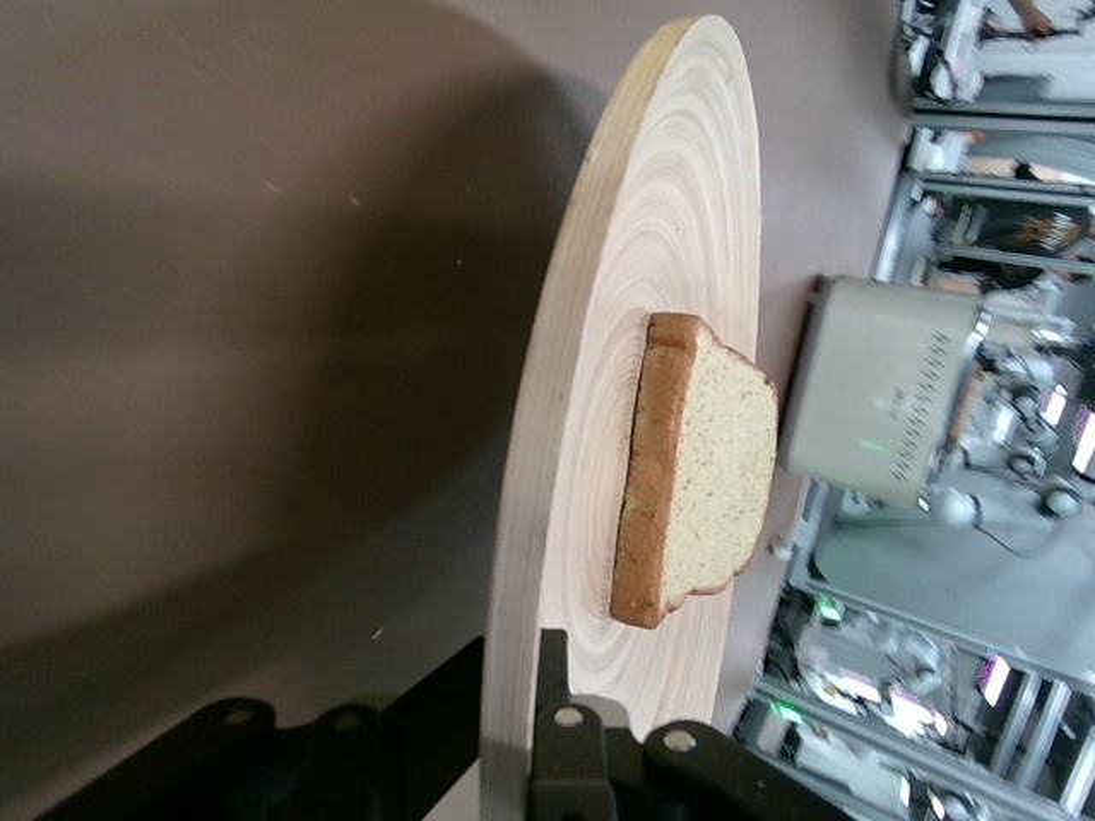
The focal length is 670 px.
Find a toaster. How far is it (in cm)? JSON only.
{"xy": [875, 411], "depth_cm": 75.7}
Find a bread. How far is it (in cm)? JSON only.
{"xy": [695, 472], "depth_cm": 24.2}
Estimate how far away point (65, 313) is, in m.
0.118
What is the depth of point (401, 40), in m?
0.166
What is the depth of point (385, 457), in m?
0.202
